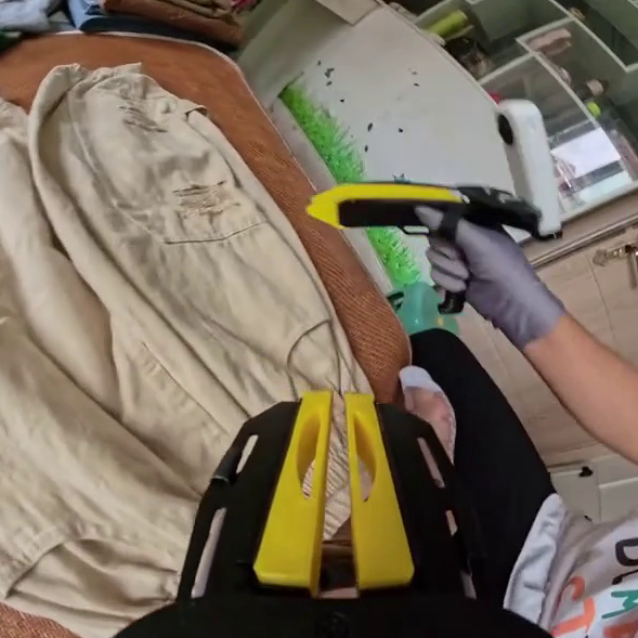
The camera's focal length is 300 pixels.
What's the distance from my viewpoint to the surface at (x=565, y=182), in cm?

102.2 cm or so.

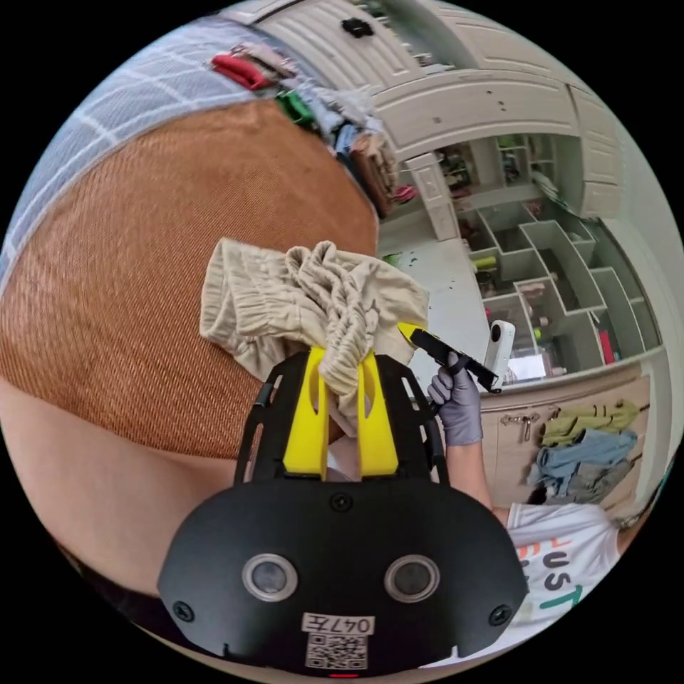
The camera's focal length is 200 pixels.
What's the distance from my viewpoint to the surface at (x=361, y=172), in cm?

70.4 cm or so.

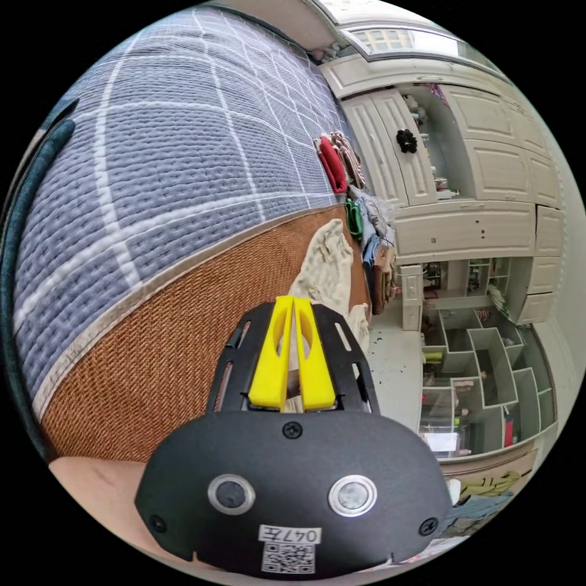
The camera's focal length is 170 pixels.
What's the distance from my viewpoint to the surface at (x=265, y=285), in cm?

28.1 cm or so.

